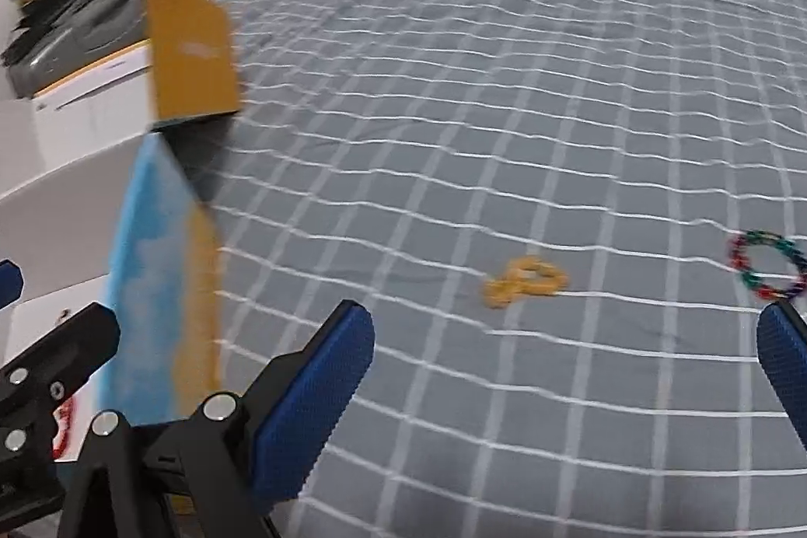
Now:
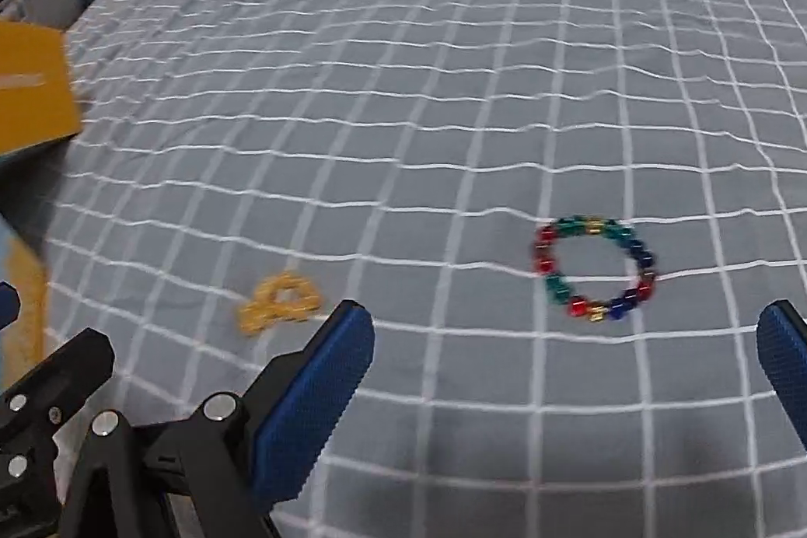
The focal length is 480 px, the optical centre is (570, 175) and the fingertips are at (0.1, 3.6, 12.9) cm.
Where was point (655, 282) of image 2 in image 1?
out of view
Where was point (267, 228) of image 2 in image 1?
[504, 220]
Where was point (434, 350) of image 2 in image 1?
[672, 318]
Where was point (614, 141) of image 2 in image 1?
[775, 178]
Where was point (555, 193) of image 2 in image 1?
[740, 214]
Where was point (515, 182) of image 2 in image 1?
[710, 202]
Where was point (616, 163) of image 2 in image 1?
[779, 195]
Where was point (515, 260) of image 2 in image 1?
[720, 258]
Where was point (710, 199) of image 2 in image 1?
out of view
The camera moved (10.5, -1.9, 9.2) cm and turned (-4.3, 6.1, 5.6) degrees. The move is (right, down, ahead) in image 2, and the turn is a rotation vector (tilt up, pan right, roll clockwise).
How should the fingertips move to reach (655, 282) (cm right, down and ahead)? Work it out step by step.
Match in image 1: out of view, so can't triangulate
Depth by eye ≈ 24.6 cm
Right of the camera ≈ 4.5 cm
Down from the camera ≈ 5.6 cm
Offset = (right, down, depth) − fingertips = (4.5, 5.6, 24.6) − (0.1, 3.6, 12.9) = (4.4, 2.0, 11.7) cm
Between the fingers? no
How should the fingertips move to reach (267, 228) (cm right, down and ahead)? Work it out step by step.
Match in image 1: (504, 220)
Lens distortion: too large to triangulate
Depth by eye ≈ 25.3 cm
Right of the camera ≈ -18.8 cm
Down from the camera ≈ 3.3 cm
Offset = (right, down, depth) − fingertips = (-18.8, 3.3, 25.3) − (0.1, 3.6, 12.9) = (-18.9, -0.3, 12.4) cm
Between the fingers? no
